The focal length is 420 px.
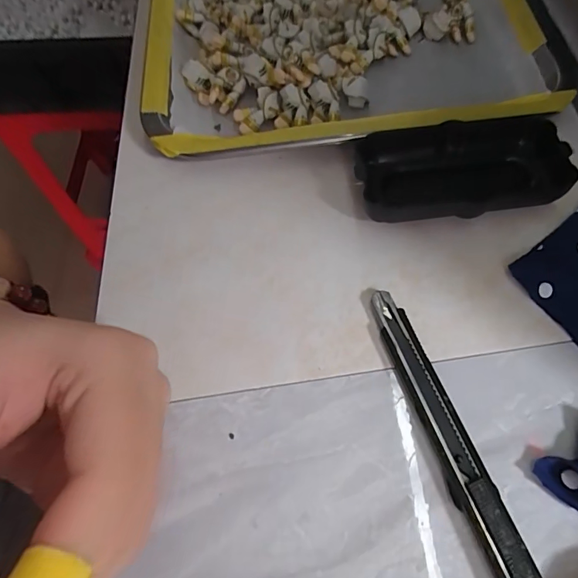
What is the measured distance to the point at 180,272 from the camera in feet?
0.752

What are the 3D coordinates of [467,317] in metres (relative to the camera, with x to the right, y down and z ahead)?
(0.088, 0.014, 0.196)

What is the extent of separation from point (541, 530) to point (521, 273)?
112mm

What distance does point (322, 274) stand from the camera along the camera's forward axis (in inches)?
8.59

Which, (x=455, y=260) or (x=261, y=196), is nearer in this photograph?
(x=455, y=260)

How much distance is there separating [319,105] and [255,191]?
0.231ft

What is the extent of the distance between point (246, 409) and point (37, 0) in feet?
3.068

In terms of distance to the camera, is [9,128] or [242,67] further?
[9,128]

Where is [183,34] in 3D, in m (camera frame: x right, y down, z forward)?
(-0.072, -0.179, 0.298)

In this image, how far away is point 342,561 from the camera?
0.166 m

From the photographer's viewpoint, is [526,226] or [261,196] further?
[261,196]

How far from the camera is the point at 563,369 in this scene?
0.180 m

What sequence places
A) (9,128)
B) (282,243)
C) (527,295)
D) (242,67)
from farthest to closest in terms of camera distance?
(9,128) → (242,67) → (282,243) → (527,295)

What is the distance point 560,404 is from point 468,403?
0.135ft

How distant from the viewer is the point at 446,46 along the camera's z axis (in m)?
0.273

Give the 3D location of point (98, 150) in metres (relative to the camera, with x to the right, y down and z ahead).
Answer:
(-0.497, -0.373, 1.186)

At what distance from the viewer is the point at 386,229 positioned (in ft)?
0.713

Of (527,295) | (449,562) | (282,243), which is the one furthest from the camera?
(282,243)

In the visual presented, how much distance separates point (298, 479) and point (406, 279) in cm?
10.4

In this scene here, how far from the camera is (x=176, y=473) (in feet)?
0.618

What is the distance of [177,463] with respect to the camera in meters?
0.190

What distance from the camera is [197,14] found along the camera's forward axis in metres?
0.284

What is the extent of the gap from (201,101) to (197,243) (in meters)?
0.102
